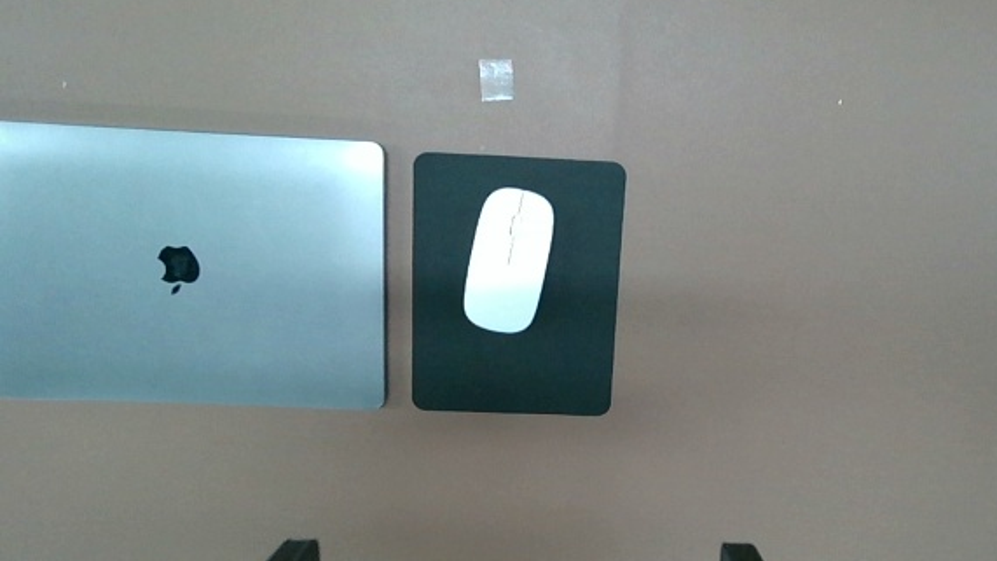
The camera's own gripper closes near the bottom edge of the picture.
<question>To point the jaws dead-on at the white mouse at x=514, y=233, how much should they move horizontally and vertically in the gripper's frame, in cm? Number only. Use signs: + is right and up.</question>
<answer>-2.8, 8.4</answer>
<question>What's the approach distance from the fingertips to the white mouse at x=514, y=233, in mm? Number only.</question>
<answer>355</answer>
